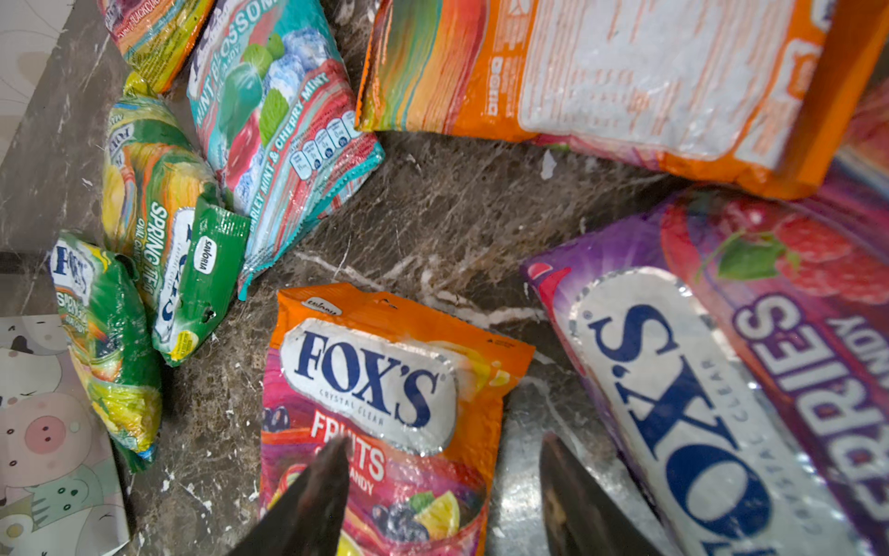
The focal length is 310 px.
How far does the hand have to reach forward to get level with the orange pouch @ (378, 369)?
Close to 3.3 centimetres.
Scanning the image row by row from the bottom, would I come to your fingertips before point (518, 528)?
No.
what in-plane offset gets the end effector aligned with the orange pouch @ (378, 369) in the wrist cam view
Shift 2.5 centimetres to the left and 0.1 centimetres up.
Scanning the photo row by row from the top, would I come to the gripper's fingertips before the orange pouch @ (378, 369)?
No.
